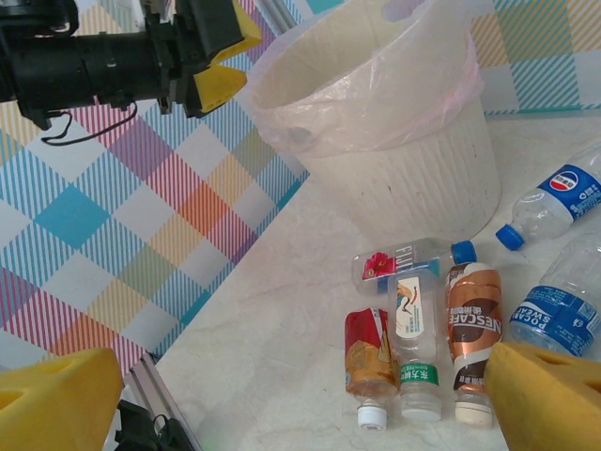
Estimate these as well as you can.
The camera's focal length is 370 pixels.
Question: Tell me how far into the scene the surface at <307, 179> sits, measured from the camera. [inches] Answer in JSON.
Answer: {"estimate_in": 34.3}

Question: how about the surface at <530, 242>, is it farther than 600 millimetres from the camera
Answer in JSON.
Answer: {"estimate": false}

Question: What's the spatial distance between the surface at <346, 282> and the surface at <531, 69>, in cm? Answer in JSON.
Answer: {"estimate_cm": 44.0}

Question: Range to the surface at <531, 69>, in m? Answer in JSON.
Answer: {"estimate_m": 0.570}

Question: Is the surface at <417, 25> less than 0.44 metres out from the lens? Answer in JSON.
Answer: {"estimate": true}

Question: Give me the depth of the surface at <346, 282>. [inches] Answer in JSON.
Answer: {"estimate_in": 23.1}

